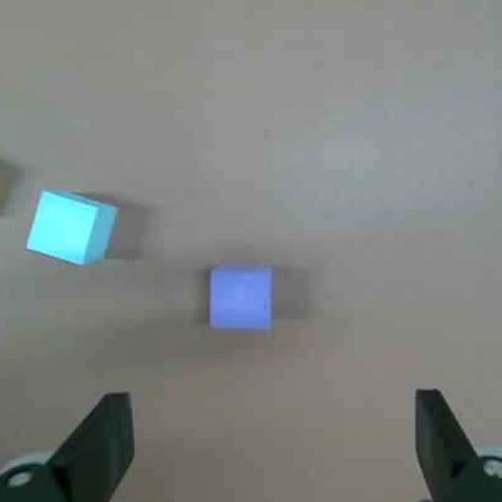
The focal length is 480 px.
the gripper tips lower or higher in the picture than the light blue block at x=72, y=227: Lower
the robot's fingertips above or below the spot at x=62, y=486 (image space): Above
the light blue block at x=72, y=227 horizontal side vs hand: Left
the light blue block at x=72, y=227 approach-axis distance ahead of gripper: 327 mm
